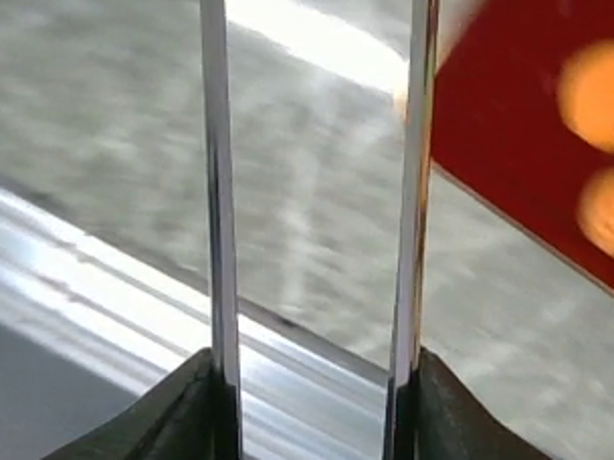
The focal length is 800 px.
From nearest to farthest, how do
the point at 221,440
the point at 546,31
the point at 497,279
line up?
the point at 221,440 → the point at 546,31 → the point at 497,279

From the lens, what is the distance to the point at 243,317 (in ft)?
1.468

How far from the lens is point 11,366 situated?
0.521m

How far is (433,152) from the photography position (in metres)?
0.365

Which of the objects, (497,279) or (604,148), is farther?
(497,279)

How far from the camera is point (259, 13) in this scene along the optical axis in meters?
0.380

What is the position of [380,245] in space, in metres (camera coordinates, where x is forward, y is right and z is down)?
(0.402, 0.038, 0.008)

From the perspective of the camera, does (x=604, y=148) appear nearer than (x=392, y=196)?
Yes

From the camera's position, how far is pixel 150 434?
10.0 cm

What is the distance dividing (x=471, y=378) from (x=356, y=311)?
0.070m

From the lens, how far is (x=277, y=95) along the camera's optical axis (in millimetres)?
392

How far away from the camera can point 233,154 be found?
0.412 meters

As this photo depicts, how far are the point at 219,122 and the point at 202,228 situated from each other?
62mm

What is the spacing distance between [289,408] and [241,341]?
48mm

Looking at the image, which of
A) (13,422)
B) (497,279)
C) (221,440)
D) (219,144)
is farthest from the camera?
(13,422)

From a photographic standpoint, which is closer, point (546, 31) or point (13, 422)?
point (546, 31)

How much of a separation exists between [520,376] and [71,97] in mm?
278

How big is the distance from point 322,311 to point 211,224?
7.6cm

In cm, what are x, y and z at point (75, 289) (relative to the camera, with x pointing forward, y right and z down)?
(47.9, -13.7, 3.6)

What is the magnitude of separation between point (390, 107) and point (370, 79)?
1.6cm

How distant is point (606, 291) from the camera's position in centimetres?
35.9

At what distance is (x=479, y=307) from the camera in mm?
396

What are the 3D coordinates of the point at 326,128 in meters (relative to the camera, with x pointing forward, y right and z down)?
(0.389, 0.010, -0.049)
